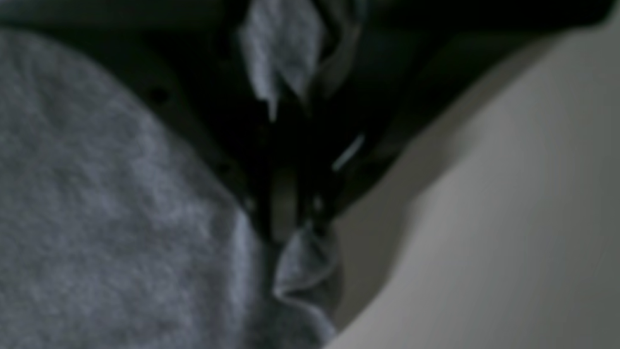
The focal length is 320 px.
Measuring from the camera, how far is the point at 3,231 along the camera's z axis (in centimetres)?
13.1

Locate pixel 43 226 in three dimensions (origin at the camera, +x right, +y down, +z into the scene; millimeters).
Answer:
(-106, 21, 130)

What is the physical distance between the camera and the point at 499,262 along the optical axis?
0.12 metres

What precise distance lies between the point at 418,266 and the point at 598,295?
0.06m

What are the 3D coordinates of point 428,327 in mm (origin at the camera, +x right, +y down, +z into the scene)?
(42, 54, 119)

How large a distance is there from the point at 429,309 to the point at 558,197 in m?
0.06

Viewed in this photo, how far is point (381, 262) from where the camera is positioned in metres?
0.12

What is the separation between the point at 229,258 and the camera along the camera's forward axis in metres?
0.12

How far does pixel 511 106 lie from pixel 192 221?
122mm

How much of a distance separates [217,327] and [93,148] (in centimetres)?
8.5

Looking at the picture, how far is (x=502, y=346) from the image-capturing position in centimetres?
11.6

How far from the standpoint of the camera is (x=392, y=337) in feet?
0.39

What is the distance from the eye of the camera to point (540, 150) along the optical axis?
0.380 feet

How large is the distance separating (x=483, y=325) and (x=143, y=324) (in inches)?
4.84

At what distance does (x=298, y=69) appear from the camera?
12.0 cm

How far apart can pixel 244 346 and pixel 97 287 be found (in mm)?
62

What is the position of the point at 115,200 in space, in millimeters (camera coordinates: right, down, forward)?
(-77, 11, 129)

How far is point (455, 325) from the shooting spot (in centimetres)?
11.8
